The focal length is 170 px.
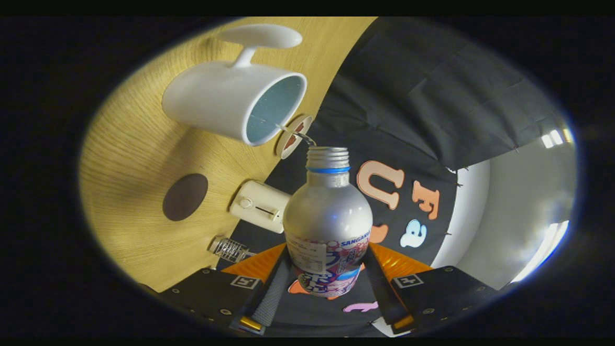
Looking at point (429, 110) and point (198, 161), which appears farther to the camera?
point (429, 110)

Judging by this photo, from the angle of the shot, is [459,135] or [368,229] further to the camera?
[459,135]

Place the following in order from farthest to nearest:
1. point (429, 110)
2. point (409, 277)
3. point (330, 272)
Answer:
point (429, 110) → point (330, 272) → point (409, 277)

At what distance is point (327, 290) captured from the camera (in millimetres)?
111

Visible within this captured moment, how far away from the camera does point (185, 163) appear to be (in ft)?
0.588

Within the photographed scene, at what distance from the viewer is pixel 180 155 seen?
161mm

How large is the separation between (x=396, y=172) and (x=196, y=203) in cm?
96.6

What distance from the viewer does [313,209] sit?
101 mm

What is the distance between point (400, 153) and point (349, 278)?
1001mm

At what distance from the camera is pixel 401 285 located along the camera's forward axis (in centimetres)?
6.0

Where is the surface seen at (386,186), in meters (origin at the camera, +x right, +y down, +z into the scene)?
(0.440, 0.084, 0.880)

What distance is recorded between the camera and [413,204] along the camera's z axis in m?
0.871

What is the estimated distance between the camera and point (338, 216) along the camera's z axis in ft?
0.316

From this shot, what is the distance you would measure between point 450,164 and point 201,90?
1371mm

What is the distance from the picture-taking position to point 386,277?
0.074 meters

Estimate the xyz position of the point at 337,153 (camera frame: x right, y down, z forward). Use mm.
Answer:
(18, -14, 103)

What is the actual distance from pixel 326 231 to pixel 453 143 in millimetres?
1157

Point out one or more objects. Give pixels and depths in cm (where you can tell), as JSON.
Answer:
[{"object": "small white box", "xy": [259, 204], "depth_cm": 45.5}, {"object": "wooden table", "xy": [134, 146]}, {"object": "white cup", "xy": [224, 101], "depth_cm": 7.8}, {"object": "silver bottle", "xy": [327, 219], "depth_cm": 9.6}, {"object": "dark round coaster", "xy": [185, 197], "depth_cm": 20.9}]
